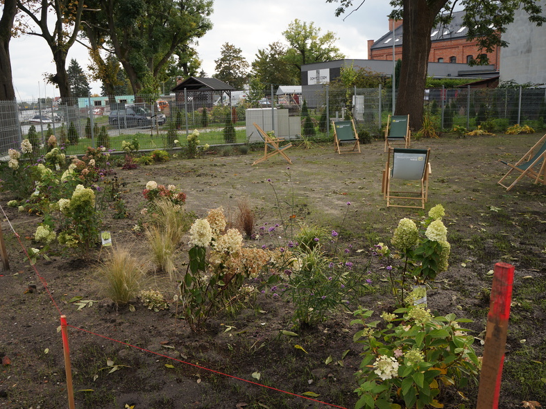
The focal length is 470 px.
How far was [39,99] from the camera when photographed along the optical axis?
15.2m

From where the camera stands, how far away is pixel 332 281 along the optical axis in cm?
340

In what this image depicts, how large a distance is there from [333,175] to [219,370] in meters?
7.55

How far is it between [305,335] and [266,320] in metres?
0.40

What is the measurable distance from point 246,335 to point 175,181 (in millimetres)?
6954

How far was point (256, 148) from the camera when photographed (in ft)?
52.0

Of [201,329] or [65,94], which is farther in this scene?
[65,94]

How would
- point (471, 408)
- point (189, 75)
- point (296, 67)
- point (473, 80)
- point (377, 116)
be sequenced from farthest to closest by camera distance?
point (296, 67) > point (189, 75) > point (473, 80) > point (377, 116) > point (471, 408)

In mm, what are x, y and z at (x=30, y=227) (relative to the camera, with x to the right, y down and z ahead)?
(-3334, 311, 6528)

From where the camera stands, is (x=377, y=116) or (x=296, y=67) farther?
(x=296, y=67)

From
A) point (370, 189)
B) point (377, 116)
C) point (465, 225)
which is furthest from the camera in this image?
point (377, 116)

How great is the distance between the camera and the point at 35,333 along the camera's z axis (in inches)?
141

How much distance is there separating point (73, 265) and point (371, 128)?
14962 millimetres

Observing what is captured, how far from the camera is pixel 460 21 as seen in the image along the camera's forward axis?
173 feet

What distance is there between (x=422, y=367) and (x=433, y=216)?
1.29 metres

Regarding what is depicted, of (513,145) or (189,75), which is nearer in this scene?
(513,145)

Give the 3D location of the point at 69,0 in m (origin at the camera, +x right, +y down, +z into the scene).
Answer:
(-10.17, -10.20, 23.62)

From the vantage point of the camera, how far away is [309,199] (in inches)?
304

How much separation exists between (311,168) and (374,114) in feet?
26.4

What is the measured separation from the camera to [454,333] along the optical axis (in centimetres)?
238

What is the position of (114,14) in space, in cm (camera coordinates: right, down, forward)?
(-952, -1137, 2831)

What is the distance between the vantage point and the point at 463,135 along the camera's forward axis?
17541mm

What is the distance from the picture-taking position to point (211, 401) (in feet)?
8.83
